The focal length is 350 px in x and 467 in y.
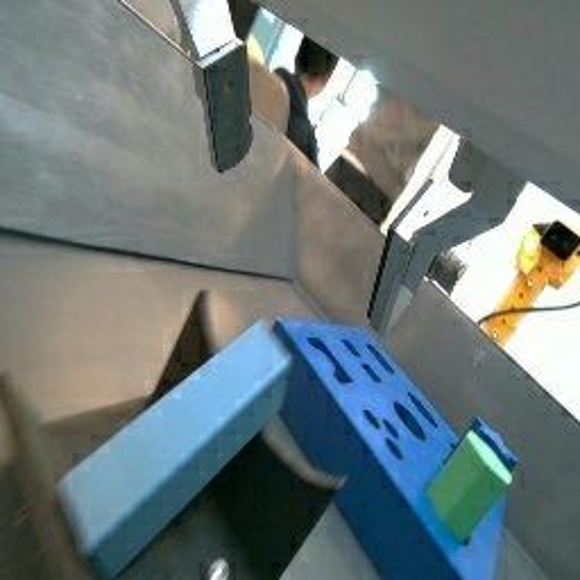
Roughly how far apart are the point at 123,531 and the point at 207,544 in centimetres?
7.0

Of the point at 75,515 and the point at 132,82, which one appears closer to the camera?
the point at 75,515

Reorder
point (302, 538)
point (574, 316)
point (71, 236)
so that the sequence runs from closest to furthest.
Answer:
point (302, 538), point (71, 236), point (574, 316)

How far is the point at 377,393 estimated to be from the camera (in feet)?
1.24

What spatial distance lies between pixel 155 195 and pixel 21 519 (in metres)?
0.28

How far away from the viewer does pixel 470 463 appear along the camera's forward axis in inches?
10.54

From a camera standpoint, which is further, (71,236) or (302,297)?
(302,297)

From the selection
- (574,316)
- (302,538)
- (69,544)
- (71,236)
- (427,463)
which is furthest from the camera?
(574,316)

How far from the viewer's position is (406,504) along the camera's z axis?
0.26 meters

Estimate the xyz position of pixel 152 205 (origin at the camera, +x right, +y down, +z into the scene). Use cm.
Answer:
(-14.2, -7.0, 38.5)

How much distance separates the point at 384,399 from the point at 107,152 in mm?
336

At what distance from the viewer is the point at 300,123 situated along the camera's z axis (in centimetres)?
148.0

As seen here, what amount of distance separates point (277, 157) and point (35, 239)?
0.43 m

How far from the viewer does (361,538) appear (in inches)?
11.03

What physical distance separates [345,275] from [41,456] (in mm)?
534

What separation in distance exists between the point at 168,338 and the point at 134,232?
10.7 cm

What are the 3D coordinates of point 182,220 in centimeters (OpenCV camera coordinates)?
(-12.0, -6.2, 42.1)

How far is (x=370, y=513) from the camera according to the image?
27.8 centimetres

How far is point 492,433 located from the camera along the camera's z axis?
0.34 m

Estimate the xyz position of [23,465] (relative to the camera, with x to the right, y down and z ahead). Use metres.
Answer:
(-0.098, 0.050, 0.133)

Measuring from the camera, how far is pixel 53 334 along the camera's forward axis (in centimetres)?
23.1

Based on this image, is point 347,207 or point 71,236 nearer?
point 71,236

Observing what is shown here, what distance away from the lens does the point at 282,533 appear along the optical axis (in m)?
0.19
